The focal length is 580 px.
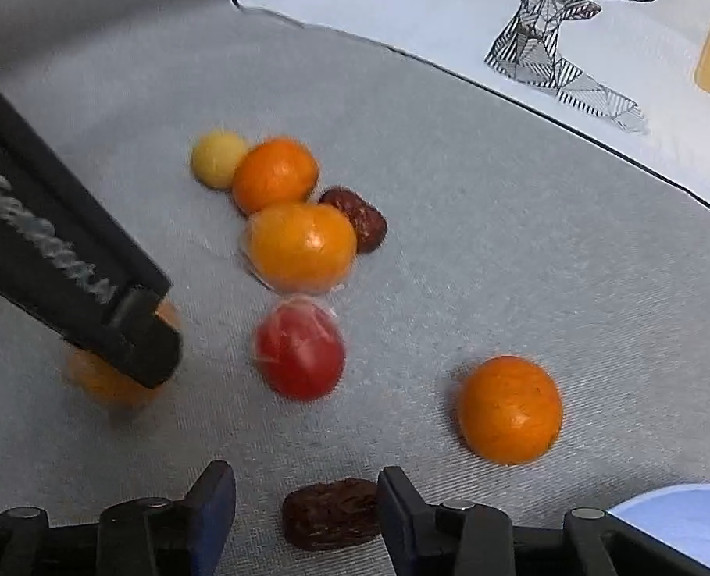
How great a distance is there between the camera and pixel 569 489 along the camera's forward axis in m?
0.20

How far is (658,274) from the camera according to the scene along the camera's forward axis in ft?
0.92

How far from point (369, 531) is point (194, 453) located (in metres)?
0.07

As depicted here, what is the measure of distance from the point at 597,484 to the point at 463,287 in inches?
3.97

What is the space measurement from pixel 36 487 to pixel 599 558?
0.17 m

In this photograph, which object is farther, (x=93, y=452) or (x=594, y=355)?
(x=594, y=355)

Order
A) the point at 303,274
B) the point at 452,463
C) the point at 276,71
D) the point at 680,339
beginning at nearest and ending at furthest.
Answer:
the point at 452,463, the point at 303,274, the point at 680,339, the point at 276,71

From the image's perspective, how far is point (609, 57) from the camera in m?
0.39

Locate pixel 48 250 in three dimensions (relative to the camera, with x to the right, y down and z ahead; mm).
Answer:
(-44, -6, 76)

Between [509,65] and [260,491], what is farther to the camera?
[509,65]

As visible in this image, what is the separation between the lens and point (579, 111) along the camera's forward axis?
366mm

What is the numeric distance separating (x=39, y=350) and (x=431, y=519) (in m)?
0.17

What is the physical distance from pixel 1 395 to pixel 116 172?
0.414ft

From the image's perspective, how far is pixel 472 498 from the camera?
0.633 feet

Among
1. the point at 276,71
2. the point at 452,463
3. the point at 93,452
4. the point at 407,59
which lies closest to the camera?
the point at 93,452

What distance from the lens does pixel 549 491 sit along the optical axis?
0.649ft

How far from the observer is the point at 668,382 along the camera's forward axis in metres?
0.24

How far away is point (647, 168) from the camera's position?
13.43 inches

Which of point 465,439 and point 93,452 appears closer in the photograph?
point 93,452

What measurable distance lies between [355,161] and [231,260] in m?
0.09

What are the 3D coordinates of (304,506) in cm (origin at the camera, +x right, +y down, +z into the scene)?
(-1.5, 6.6, 16.7)

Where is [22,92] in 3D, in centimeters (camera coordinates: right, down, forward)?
(-17.9, -11.3, 27.1)

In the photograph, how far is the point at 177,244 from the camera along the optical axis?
240 mm
